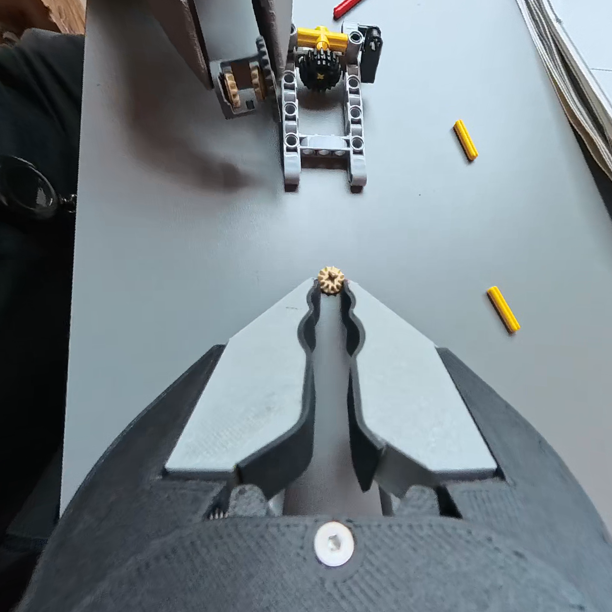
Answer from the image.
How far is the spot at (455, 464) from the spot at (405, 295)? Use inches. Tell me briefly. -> The spot at (405, 295) lies at a distance from the spot at (455, 464) of about 4.0 inches.
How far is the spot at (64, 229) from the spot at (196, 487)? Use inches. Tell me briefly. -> The spot at (196, 487) lies at a distance from the spot at (64, 229) of about 7.6 inches.
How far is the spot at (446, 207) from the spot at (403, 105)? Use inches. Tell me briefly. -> The spot at (403, 105) lies at a distance from the spot at (446, 207) of about 2.5 inches.
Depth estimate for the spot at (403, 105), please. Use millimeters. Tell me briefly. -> The spot at (403, 105) appears at a camera distance of 183 millimeters.
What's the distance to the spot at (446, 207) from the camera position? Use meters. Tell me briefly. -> The spot at (446, 207) has a depth from the camera of 0.169 meters.
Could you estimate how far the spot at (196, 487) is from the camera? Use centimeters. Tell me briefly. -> From where the picture was taken, the spot at (196, 487) is about 6.2 centimeters away.
